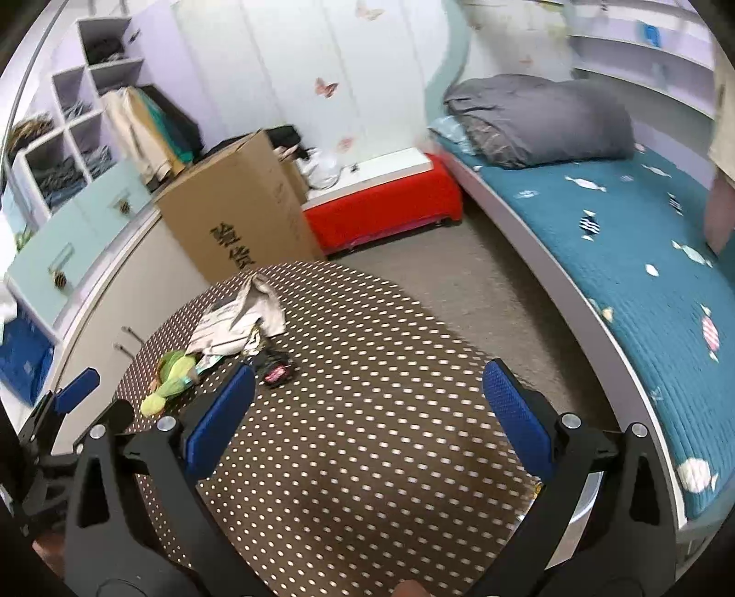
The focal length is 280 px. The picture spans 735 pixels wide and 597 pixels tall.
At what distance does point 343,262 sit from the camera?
61.39 inches

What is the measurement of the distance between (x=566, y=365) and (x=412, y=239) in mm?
1027

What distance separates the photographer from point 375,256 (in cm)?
152.3

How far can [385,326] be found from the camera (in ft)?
0.907

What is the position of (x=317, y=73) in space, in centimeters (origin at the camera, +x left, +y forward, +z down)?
(27.8, 118.3, -111.4)

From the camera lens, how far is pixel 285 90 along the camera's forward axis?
1.220 metres

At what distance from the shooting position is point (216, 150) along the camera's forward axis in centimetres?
117.3

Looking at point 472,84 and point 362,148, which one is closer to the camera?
point 472,84

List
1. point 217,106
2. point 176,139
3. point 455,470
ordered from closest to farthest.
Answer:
1. point 455,470
2. point 176,139
3. point 217,106

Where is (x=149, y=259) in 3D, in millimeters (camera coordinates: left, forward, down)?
(807, 806, -88)

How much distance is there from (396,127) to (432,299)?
0.995 meters

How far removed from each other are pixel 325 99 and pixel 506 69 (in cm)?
109.9

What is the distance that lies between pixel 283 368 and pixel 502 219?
3.091 ft

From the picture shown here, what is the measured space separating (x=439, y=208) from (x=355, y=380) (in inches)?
52.23

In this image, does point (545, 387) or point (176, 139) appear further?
point (176, 139)

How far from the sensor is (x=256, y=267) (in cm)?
110.8

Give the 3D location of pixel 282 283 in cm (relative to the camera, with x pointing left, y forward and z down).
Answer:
(11.9, 37.7, 0.0)

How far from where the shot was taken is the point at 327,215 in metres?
1.372

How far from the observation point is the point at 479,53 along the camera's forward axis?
112.4 centimetres

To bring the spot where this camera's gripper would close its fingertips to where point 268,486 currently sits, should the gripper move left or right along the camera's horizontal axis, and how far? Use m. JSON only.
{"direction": "left", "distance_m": 0.086}

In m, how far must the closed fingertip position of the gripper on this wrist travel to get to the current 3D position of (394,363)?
0.119

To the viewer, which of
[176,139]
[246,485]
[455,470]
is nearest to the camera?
[455,470]

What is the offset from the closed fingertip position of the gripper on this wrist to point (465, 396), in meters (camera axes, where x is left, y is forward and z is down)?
(-0.073, 0.071, 0.052)

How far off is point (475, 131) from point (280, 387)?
3.833ft

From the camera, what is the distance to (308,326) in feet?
1.001

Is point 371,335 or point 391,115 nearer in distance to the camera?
point 371,335

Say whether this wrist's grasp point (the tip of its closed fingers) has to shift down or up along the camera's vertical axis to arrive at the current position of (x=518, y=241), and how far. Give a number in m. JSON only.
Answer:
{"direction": "up", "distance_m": 0.176}
